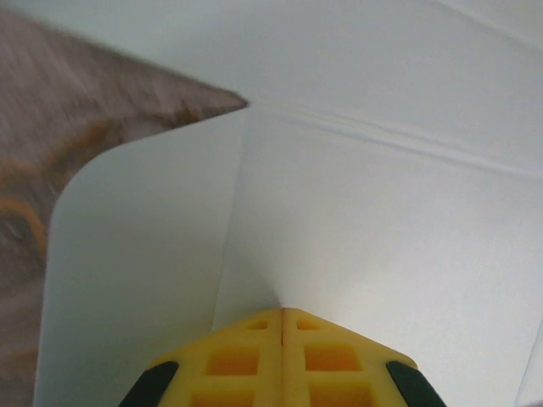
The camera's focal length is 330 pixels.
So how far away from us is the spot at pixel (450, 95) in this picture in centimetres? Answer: 10.1
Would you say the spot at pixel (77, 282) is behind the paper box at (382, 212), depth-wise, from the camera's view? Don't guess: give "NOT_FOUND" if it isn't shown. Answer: No.
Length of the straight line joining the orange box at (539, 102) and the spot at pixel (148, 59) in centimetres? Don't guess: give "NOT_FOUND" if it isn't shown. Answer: NOT_FOUND
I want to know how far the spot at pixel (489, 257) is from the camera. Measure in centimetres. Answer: 12.2
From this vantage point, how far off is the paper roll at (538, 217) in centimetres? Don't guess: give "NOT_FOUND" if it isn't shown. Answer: NOT_FOUND
